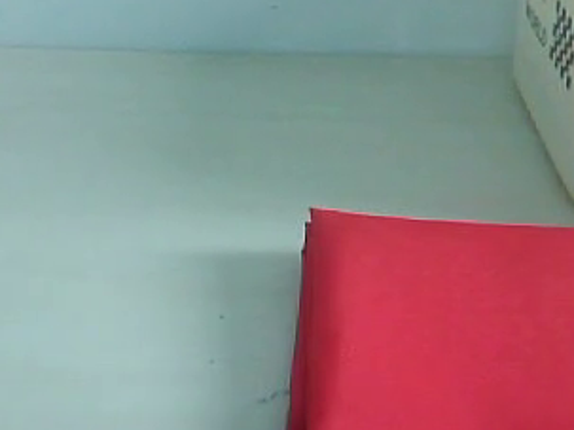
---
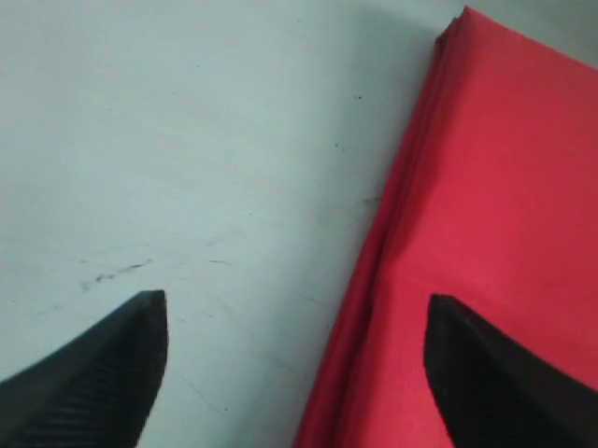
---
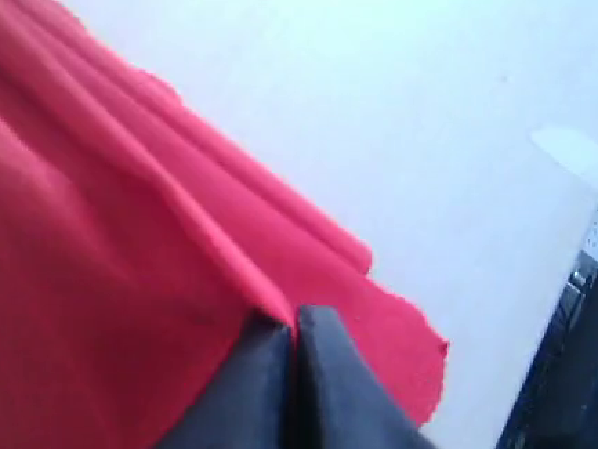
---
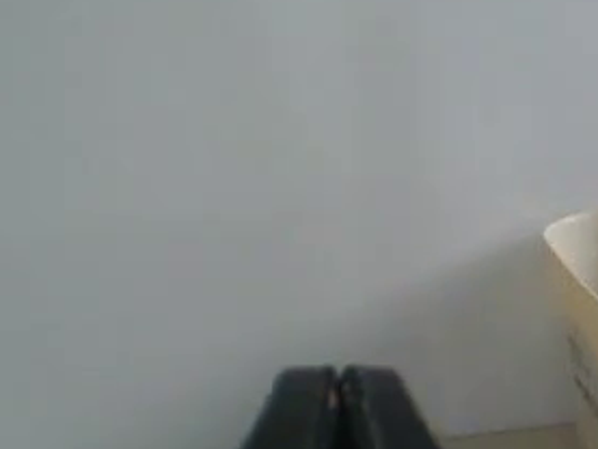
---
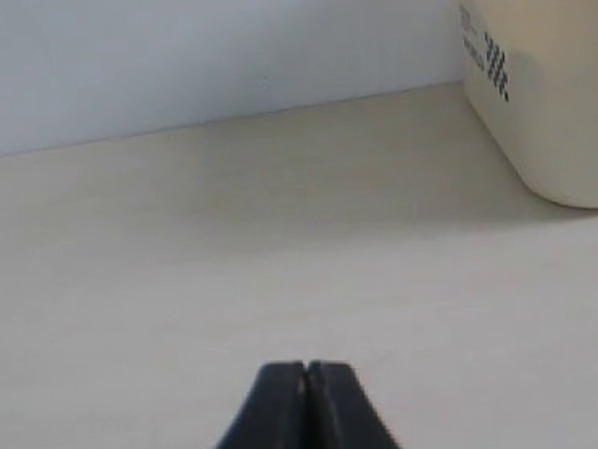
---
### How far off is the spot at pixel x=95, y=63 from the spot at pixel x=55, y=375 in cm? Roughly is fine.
About 31 cm apart.

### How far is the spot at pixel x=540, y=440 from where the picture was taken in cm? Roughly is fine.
About 34 cm from the camera.

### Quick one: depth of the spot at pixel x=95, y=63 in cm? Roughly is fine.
Its depth is about 65 cm.

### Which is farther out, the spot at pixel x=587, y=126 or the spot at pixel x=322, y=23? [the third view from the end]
The spot at pixel x=587, y=126 is further.

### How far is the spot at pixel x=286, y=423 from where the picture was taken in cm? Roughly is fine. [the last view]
10 cm from the camera.

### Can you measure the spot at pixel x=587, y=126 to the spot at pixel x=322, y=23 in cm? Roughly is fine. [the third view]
Roughly 12 cm in a straight line.

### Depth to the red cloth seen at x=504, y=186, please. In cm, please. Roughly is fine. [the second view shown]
21 cm.

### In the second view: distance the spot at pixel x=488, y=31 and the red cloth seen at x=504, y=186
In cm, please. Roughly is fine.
Looks like 8 cm.

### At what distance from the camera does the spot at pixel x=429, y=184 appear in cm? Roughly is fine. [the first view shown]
Roughly 51 cm.

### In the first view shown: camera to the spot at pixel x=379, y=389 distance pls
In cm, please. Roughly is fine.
34 cm.

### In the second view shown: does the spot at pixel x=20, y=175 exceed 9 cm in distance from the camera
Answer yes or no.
Yes

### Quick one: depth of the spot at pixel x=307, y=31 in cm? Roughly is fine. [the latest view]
The camera is 64 cm from the spot at pixel x=307, y=31.

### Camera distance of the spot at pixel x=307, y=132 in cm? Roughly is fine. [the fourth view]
65 cm from the camera.

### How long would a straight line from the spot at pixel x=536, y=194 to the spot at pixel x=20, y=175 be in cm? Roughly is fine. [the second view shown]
They're about 23 cm apart.

